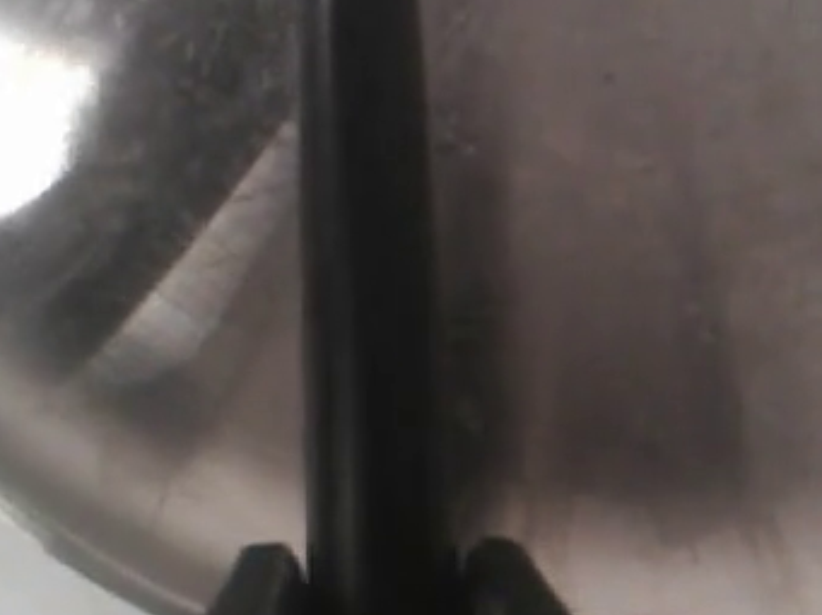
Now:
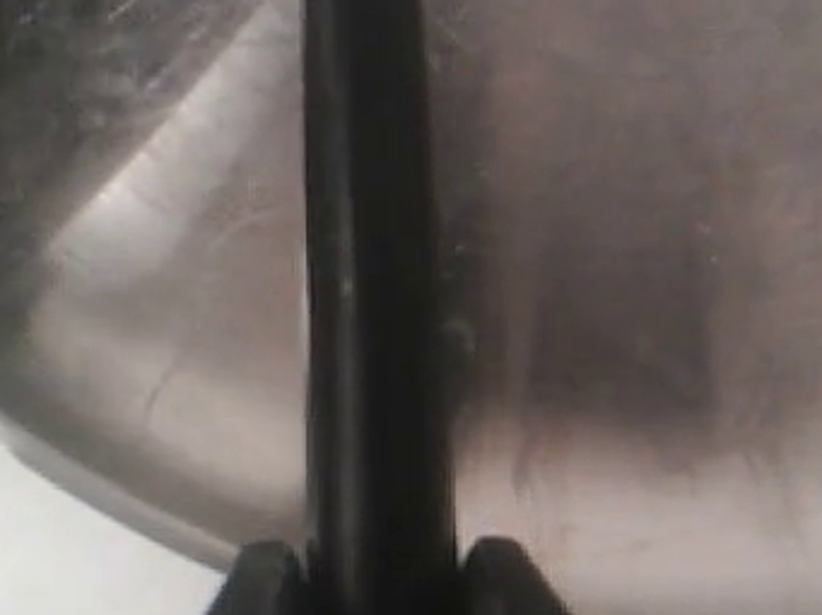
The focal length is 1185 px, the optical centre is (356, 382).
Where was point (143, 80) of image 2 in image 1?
[159, 184]
